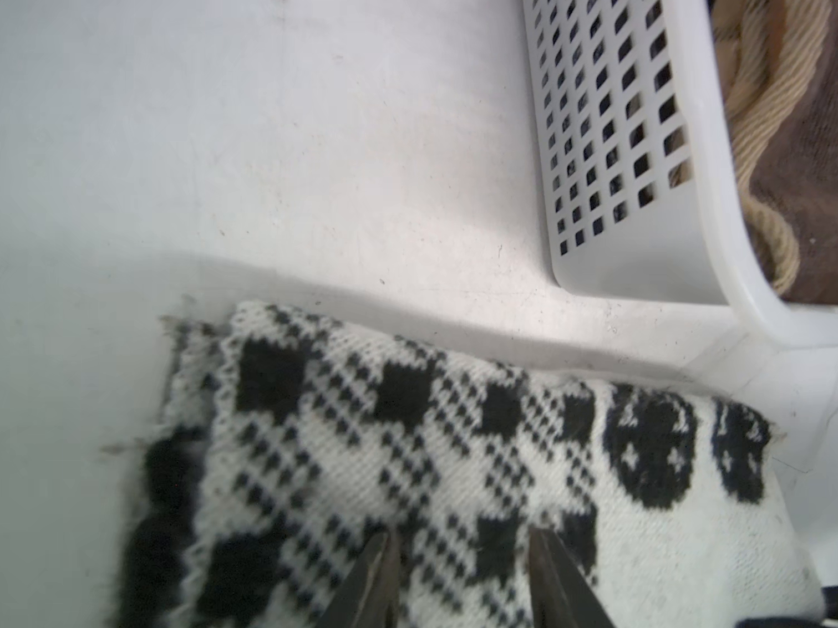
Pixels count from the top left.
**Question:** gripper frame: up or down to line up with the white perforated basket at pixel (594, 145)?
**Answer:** up

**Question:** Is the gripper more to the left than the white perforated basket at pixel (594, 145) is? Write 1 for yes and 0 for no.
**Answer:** 1

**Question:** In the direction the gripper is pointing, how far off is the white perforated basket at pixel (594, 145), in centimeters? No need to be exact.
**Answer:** 11 cm

